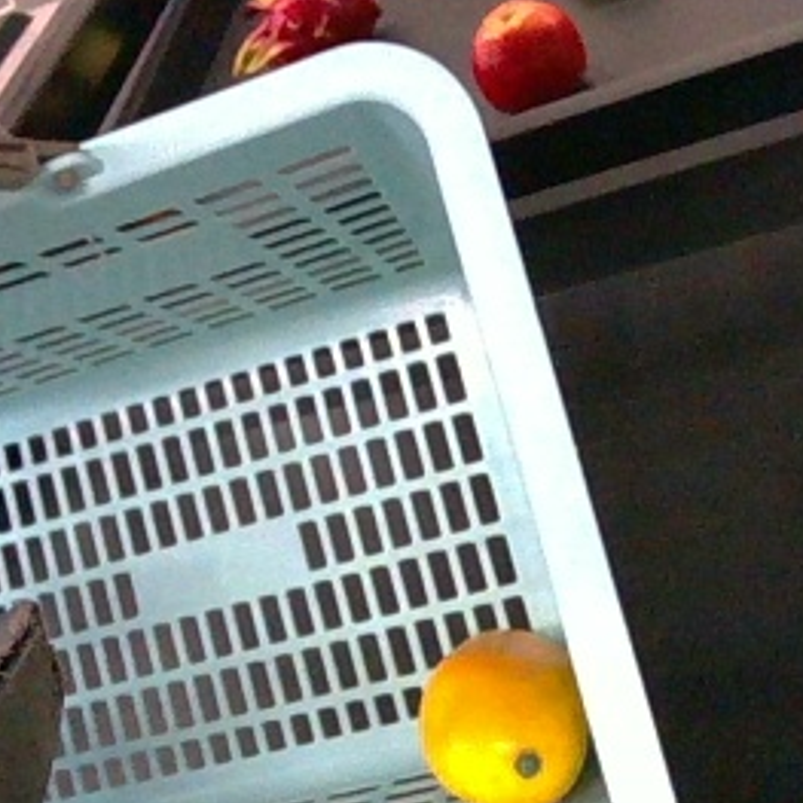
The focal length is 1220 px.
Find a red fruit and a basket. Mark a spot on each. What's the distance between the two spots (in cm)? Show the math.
Red fruit: at (529, 53), depth: about 95.4 cm
Basket: at (212, 392), depth: about 58.1 cm
Gap across the image: about 31.5 cm
Depth gap = 95.4 - 58.1 = 37.3 cm
Straight-line distance = sqrt(gap across the image^2 + depth gap^2) = sqrt(31.5^2 + 37.3^2) = 48.8 cm
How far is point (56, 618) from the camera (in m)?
0.592
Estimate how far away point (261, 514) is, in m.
0.570
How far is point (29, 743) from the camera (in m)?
0.092
